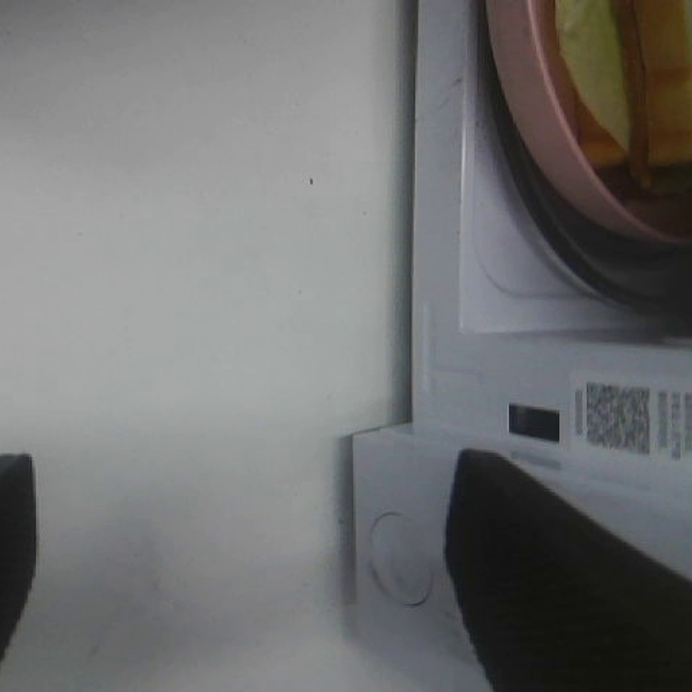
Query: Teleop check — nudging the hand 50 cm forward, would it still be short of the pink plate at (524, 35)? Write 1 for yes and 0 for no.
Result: 0
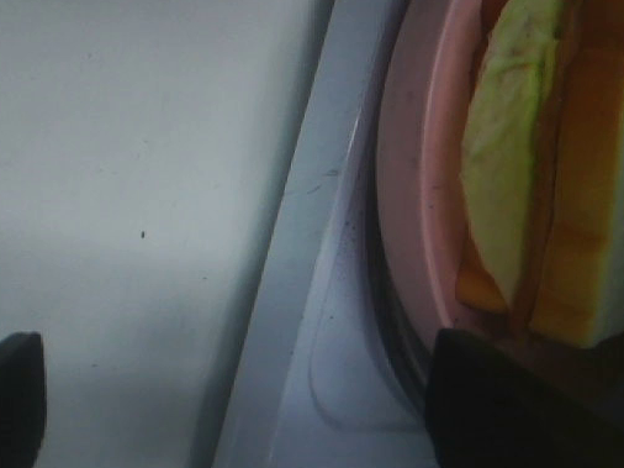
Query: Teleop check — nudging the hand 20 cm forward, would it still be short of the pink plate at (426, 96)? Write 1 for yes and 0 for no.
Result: 0
